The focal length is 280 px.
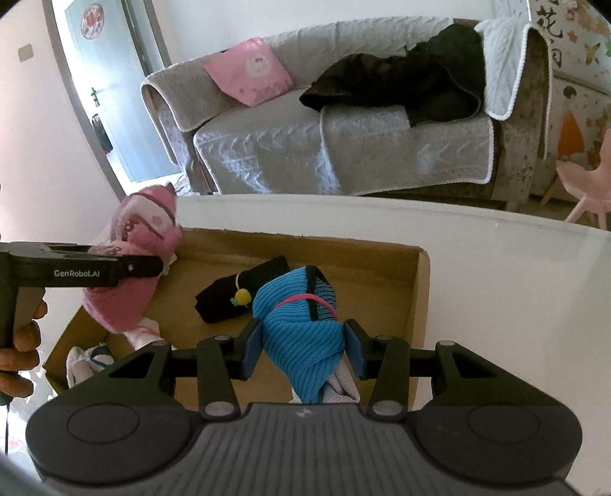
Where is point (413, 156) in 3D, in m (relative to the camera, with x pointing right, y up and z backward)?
(0.352, 0.336, -0.830)

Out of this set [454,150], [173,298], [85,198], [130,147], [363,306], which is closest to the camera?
[363,306]

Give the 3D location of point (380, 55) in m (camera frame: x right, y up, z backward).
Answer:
(0.351, 0.943, -1.029)

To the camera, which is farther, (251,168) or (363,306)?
(251,168)

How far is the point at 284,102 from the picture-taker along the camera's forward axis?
109.3cm

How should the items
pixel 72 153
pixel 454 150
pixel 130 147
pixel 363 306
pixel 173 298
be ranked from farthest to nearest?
pixel 130 147 → pixel 72 153 → pixel 454 150 → pixel 173 298 → pixel 363 306

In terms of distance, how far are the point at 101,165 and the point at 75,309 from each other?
4.165 ft

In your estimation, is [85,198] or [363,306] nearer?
[363,306]

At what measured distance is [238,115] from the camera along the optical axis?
1115 millimetres

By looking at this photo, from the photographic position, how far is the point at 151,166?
2.00m

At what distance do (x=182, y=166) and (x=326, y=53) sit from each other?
2.967ft

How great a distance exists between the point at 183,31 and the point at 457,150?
1755mm

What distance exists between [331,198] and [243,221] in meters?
0.12

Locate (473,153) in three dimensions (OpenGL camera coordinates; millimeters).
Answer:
(534, 338, -740)

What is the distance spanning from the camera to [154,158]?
193.5 cm

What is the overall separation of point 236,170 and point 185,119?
33.8 cm

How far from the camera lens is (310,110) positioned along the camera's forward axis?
962 millimetres

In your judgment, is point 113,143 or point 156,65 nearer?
point 156,65

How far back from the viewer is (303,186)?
42.25 inches

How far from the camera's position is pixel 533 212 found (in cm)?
88.2

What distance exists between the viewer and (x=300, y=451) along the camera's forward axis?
0.04m

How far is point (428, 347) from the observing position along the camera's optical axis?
0.20 metres

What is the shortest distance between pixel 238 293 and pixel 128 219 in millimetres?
121
